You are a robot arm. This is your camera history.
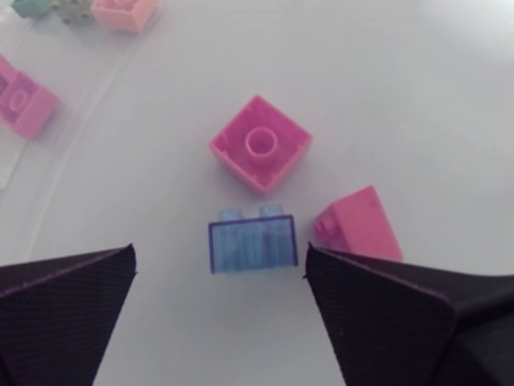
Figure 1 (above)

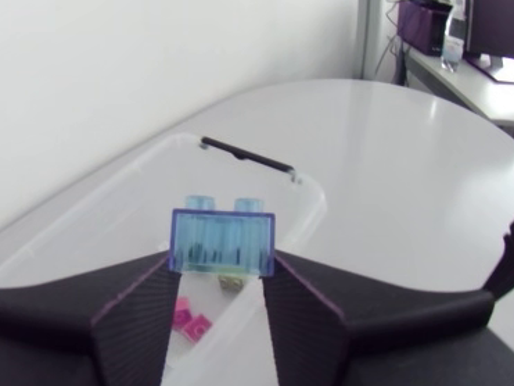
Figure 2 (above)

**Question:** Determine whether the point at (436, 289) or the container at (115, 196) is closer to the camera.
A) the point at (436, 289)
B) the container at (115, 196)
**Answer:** B)

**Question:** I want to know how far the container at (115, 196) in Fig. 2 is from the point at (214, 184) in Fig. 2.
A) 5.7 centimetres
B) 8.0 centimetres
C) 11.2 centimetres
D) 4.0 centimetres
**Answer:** C)

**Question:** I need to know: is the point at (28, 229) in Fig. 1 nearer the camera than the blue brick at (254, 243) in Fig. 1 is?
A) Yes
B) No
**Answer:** B)

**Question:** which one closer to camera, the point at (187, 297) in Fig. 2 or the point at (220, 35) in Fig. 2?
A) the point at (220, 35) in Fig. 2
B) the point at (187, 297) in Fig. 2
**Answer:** B)

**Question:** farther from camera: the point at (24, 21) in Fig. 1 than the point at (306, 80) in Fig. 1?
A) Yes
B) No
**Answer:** A)

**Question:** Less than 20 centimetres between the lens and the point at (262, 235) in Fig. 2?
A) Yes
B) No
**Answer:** A)

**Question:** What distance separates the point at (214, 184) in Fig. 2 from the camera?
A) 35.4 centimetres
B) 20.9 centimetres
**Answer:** A)

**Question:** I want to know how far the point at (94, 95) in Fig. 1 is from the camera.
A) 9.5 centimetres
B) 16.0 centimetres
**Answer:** B)

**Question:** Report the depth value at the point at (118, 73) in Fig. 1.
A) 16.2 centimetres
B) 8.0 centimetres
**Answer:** A)

